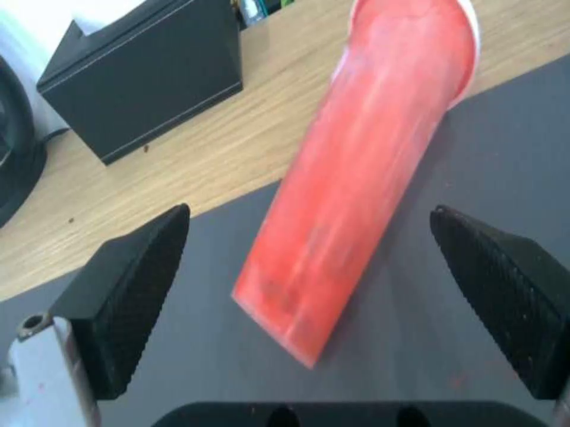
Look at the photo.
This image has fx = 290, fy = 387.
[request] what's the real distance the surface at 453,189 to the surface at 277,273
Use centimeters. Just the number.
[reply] 13.7
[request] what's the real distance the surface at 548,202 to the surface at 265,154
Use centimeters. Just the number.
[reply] 21.6
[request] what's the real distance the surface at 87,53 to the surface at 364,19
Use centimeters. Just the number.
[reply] 28.7
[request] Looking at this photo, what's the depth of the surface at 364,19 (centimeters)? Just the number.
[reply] 18.7
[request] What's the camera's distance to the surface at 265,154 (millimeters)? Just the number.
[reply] 286
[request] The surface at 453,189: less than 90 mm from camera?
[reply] no
